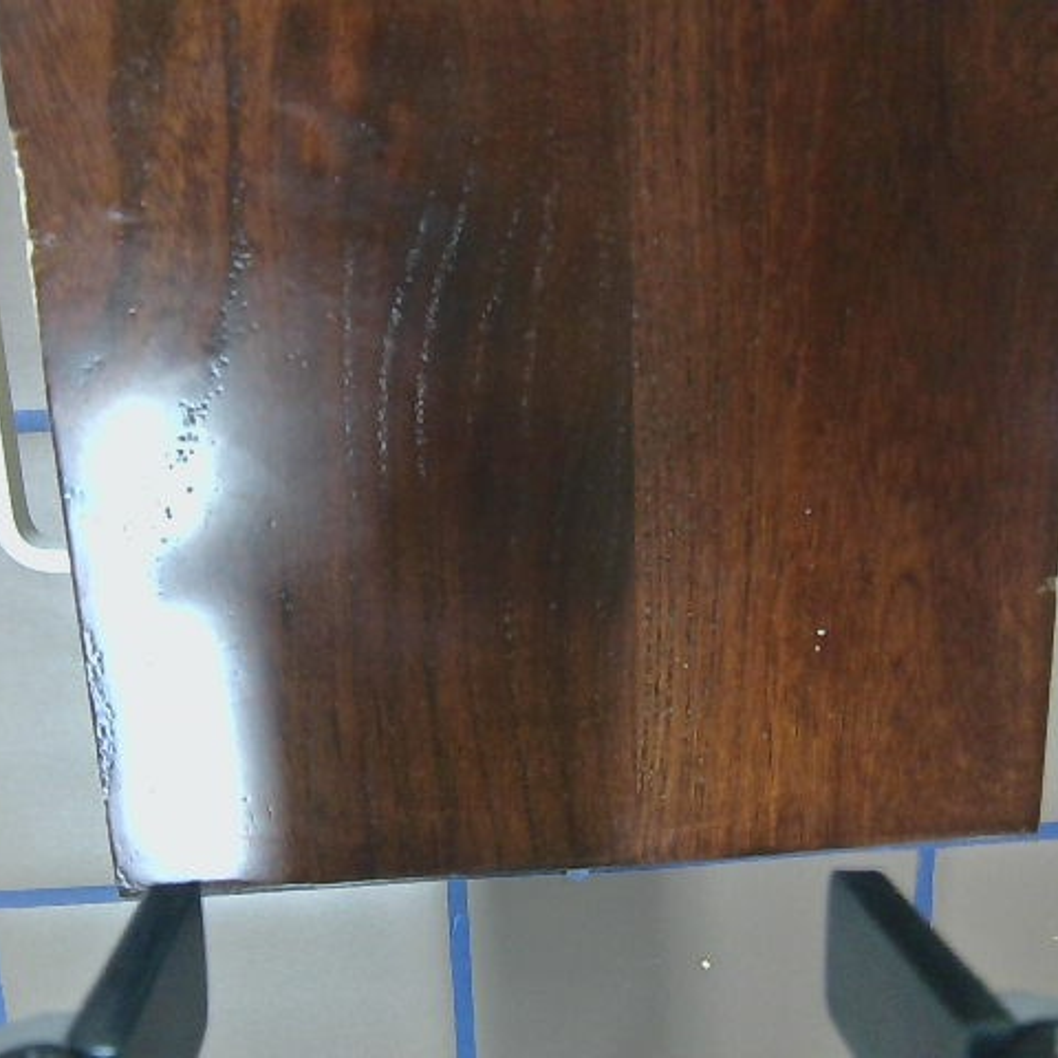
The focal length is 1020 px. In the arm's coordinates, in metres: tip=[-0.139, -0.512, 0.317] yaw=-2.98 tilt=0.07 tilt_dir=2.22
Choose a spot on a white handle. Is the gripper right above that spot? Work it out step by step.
White handle: at (5, 486)
Spot straight below the gripper: (465, 673)
Gap right in the image ≈ -0.145 m
Gap up in the image ≈ 0.045 m
Image right, in the arm's axes = (cos(yaw), sin(yaw)) = (cos(-2.98), sin(-2.98)) = (-0.987, -0.161)
Image up, in the arm's axes = (-sin(yaw), cos(yaw)) = (0.161, -0.987)
Move = gap right × image right + gap up × image up = -0.145 × (-0.987, -0.161) + 0.045 × (0.161, -0.987) = (0.150, -0.021) m
Target = tip + move = (-0.139, -0.512) + (0.150, -0.021) = (0.011, -0.533) m
Length of the move = √(0.150² + (-0.021)²) = 0.151 m
Lined up (within 0.02 m)? 0.151 ≥ 0.02, so no
